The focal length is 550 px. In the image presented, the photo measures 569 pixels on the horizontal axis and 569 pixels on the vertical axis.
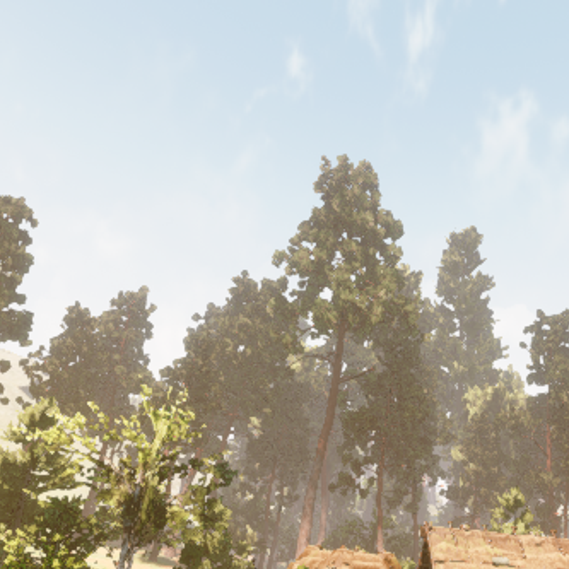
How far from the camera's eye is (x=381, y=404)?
2659 inches

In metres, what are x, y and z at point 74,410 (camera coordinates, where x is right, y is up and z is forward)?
(-22.00, -14.05, 62.48)

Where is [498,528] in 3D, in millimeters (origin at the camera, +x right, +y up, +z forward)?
(17422, -19926, 41068)

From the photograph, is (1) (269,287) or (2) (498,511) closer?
(2) (498,511)

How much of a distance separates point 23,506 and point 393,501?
124 feet

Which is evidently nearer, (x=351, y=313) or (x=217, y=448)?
(x=351, y=313)

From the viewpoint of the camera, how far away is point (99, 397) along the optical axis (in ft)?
239

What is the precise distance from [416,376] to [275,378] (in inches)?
725

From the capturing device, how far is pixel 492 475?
217 ft

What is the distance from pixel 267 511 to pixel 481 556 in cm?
4355

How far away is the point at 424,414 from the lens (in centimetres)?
6122

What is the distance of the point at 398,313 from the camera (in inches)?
2536

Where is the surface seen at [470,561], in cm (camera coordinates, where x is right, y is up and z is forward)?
(990, -1468, 2683)

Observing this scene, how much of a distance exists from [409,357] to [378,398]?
22.5 feet

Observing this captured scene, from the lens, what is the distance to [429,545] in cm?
2775

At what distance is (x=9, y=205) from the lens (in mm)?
61191

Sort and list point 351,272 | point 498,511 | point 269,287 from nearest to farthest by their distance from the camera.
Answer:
point 498,511, point 351,272, point 269,287

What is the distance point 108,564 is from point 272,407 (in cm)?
2574

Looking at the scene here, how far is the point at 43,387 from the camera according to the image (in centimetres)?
5974

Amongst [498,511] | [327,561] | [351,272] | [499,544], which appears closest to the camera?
[327,561]

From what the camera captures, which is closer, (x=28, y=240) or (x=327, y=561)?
(x=327, y=561)

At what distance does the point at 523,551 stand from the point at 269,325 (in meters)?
48.6

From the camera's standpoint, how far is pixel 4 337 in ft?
193
